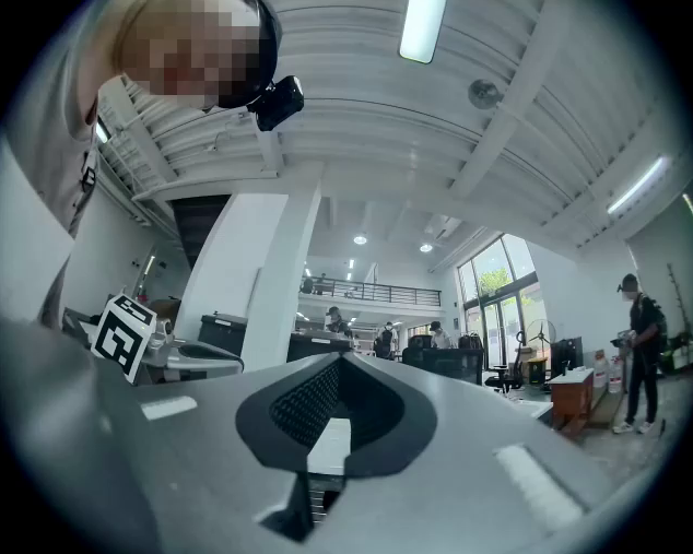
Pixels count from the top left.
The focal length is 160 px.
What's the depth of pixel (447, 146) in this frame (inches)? About 42.3 inches
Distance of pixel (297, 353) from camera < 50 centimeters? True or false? False
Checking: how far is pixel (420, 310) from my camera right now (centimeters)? About 664.4 centimeters
